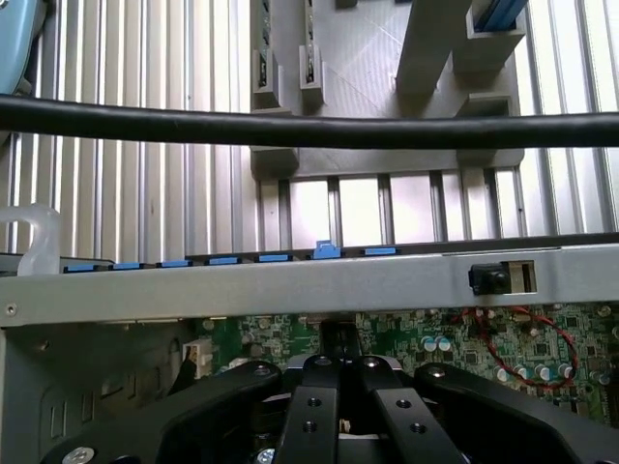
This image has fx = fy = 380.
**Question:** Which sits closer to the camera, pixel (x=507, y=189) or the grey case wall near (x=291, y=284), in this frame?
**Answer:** It's the grey case wall near (x=291, y=284).

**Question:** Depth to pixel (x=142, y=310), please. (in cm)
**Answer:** Somewhere near 12.7cm.

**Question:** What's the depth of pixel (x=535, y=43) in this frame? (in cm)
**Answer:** Somewhere near 29.8cm.

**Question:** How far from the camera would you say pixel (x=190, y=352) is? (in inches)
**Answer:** I'd say 10.0in.

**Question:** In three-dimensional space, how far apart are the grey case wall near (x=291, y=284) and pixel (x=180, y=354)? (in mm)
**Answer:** It's about 189mm.

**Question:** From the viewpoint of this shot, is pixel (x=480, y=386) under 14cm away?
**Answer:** yes

